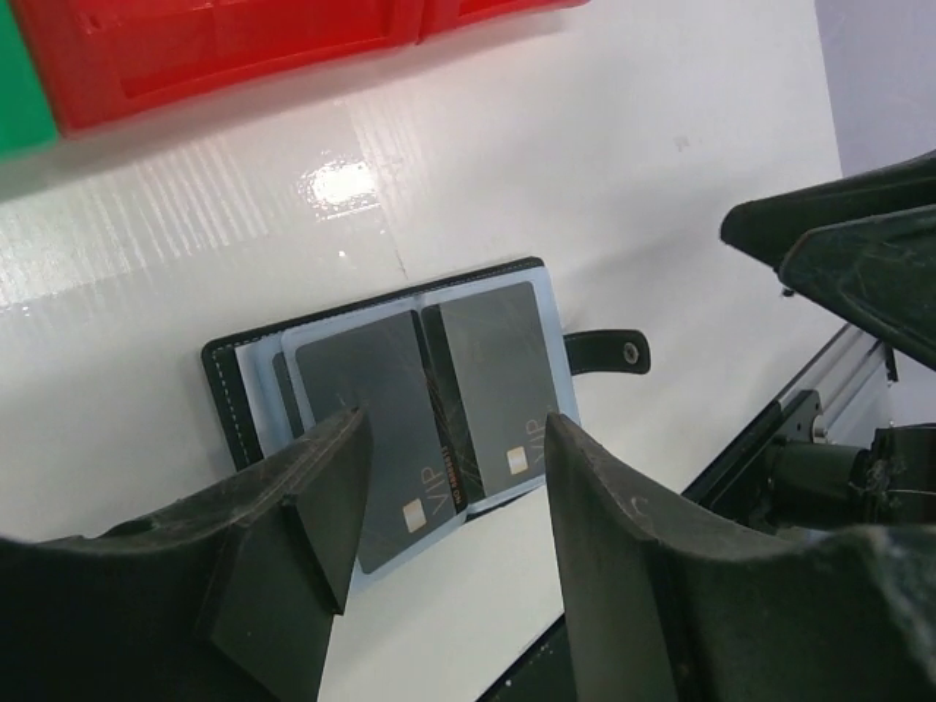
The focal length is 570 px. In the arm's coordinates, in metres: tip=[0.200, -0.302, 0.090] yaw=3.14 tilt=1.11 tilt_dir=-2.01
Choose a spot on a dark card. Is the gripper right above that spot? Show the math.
Dark card: at (369, 366)
Where the gripper would land: (325, 409)
Offset right in the image ≈ 0.010 m
Offset up in the image ≈ 0.015 m
Image right, in the arm's axes = (cos(yaw), sin(yaw)) = (cos(3.14), sin(3.14)) = (-1.000, 0.002)
Image up, in the arm's axes = (-sin(yaw), cos(yaw)) = (-0.002, -1.000)
Move = offset right × image right + offset up × image up = 0.010 × (-1.000, 0.002) + 0.015 × (-0.002, -1.000) = (-0.010, -0.015) m
New position = tip + move = (0.200, -0.302) + (-0.010, -0.015) = (0.190, -0.317) m
Length of the move = √((-0.010)² + (-0.015)²) = 0.018 m
Lined up (within 0.02 m)? 0.018 < 0.02, so yes
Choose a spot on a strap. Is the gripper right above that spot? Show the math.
Strap: at (612, 350)
Where the gripper would land: (325, 409)
Offset right in the image ≈ 0.132 m
Offset up in the image ≈ 0.026 m
Image right, in the arm's axes = (cos(yaw), sin(yaw)) = (cos(3.14), sin(3.14)) = (-1.000, 0.002)
Image up, in the arm's axes = (-sin(yaw), cos(yaw)) = (-0.002, -1.000)
Move = offset right × image right + offset up × image up = 0.132 × (-1.000, 0.002) + 0.026 × (-0.002, -1.000) = (-0.132, -0.026) m
New position = tip + move = (0.200, -0.302) + (-0.132, -0.026) = (0.068, -0.328) m
Length of the move = √((-0.132)² + (-0.026)²) = 0.135 m
Lined up (within 0.02 m)? 0.135 ≥ 0.02, so no
